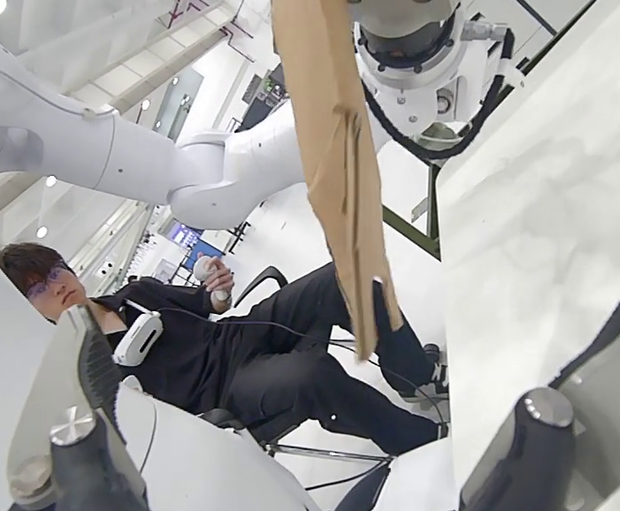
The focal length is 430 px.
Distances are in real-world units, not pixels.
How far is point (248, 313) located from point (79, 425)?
42.72 inches

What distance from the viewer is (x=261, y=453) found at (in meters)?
0.432

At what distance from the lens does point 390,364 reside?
3.582 feet

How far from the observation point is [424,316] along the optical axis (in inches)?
64.46

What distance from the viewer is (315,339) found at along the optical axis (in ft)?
3.378

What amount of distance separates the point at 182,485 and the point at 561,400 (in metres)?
0.337

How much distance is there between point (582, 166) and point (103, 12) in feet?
18.999

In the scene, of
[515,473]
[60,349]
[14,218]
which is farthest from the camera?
[14,218]

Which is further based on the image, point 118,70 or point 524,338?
point 118,70

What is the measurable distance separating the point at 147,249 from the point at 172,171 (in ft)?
14.281

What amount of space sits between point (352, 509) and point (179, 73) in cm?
579.8

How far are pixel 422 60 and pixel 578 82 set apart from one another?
9.69 inches

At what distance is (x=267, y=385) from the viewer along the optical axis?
0.952 meters

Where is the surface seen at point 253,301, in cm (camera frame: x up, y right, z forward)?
(-12.8, -17.2, 118.1)

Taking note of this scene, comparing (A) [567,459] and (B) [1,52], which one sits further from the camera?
(B) [1,52]

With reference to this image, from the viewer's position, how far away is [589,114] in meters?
0.380

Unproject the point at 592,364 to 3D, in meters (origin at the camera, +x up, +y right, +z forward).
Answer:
(-0.021, 0.054, 0.077)

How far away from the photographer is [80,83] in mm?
4950

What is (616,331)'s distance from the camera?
8.1 cm

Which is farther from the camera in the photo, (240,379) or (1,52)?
(240,379)

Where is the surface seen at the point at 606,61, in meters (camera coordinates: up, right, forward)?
(0.189, 0.283, 0.395)

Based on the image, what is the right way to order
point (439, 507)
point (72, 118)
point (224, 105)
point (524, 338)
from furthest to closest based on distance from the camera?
1. point (224, 105)
2. point (439, 507)
3. point (72, 118)
4. point (524, 338)

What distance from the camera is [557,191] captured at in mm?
370
